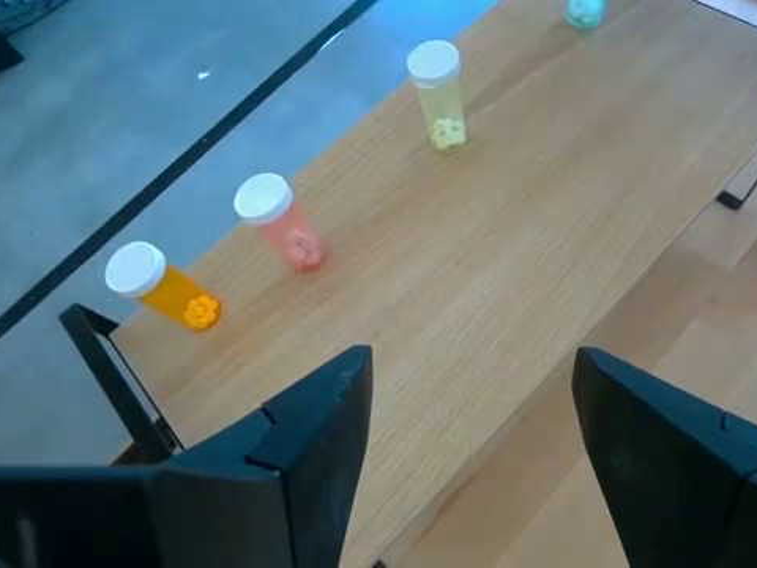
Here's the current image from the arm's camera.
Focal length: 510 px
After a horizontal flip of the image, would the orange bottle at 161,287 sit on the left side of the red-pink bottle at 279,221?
no
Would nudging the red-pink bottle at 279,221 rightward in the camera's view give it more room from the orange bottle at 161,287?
yes
